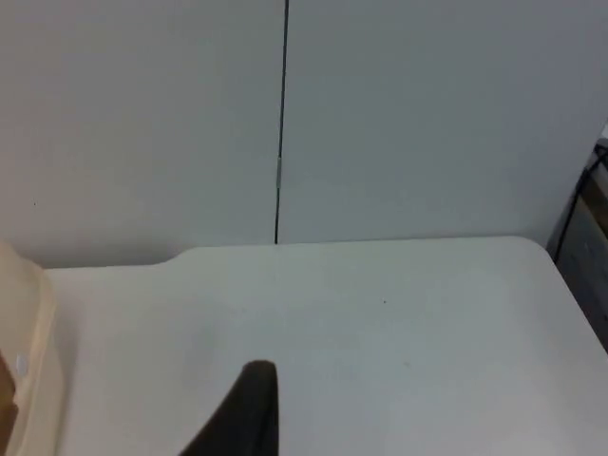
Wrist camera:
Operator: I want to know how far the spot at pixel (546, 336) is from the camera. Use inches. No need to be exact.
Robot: 27 inches
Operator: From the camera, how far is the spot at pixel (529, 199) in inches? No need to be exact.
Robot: 31 inches
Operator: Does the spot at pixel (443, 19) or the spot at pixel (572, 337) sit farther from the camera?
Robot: The spot at pixel (572, 337)
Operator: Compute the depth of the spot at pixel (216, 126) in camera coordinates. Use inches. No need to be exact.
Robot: 25 inches
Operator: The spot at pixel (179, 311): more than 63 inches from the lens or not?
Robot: No
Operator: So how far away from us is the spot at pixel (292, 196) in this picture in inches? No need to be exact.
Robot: 29 inches
